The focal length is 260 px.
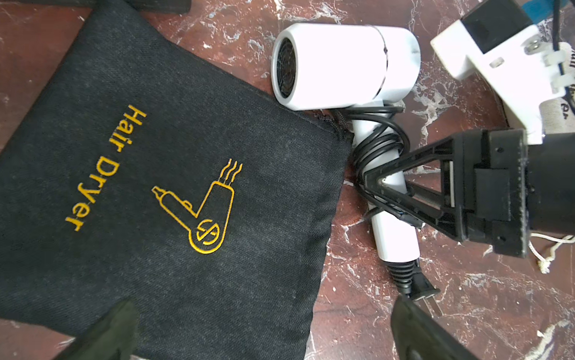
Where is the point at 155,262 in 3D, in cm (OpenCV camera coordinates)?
(-9.3, 5.4, 17.9)

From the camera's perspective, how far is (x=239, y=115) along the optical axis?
0.728 feet

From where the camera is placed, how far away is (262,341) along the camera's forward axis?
199mm

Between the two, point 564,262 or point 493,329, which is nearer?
point 493,329

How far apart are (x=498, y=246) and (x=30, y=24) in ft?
1.142

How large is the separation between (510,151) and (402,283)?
0.148 m

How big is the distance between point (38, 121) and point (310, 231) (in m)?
0.211

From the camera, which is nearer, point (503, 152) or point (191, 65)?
point (503, 152)

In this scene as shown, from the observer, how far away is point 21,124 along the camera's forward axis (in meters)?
0.149

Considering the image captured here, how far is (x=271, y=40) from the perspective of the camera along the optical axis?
255 millimetres

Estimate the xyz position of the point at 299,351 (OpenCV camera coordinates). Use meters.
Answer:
(0.007, 0.119, 0.204)

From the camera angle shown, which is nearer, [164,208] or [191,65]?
[164,208]

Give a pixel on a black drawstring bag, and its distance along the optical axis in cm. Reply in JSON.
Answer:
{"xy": [133, 178], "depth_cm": 17.9}

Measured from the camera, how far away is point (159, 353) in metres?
0.172

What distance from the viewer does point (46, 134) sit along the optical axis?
15.2cm

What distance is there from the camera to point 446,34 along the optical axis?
0.185 metres

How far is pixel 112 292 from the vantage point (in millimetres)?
164

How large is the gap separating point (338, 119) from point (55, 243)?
24.1 cm
